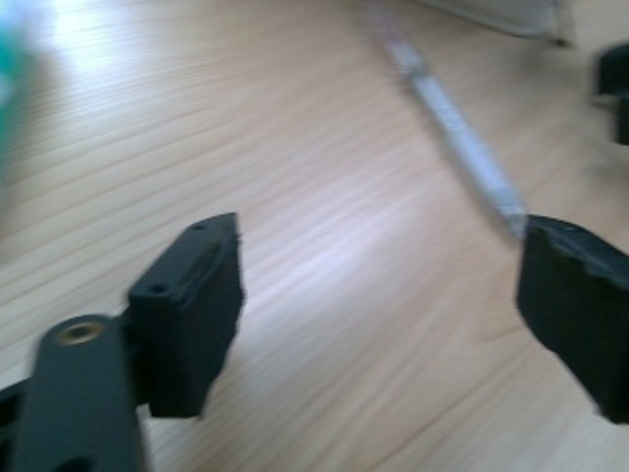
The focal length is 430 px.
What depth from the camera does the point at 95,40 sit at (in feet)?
0.57

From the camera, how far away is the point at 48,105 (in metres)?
0.15

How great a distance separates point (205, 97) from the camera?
0.17 metres

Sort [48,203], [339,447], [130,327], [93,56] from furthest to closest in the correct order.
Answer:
1. [93,56]
2. [48,203]
3. [339,447]
4. [130,327]

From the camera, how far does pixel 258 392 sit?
0.12 metres

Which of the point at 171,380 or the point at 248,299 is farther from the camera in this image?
the point at 248,299

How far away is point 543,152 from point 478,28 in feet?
0.30

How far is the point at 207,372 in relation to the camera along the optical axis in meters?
0.08

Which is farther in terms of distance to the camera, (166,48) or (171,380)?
(166,48)

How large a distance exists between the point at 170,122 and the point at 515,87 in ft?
0.55

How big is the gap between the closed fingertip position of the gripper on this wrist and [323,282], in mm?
28

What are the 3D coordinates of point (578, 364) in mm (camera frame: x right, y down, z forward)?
(49, 24, 75)

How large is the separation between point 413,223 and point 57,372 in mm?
120

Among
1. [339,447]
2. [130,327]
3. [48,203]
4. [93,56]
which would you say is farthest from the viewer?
[93,56]

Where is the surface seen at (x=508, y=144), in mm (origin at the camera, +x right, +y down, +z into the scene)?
(88, -41, 187)

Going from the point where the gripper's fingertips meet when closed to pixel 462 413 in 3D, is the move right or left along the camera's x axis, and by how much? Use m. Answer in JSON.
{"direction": "right", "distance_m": 0.027}

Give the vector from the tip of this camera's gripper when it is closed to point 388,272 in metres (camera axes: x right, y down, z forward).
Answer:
(0.008, 0.006, 0.030)

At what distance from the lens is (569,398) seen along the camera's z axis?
129 mm

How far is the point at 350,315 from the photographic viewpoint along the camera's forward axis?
0.13 meters

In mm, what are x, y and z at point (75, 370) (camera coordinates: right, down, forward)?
(-33, 19, 61)

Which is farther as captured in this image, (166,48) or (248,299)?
(166,48)

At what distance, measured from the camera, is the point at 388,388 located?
0.12 metres

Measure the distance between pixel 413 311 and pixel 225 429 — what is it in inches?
2.58

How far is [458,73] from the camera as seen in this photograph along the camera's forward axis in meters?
0.21

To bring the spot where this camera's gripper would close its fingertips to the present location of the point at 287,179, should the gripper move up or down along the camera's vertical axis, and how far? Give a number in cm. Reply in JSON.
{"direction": "up", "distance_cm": 2.7}

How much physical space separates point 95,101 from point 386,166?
0.11 m

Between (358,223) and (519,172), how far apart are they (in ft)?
0.27
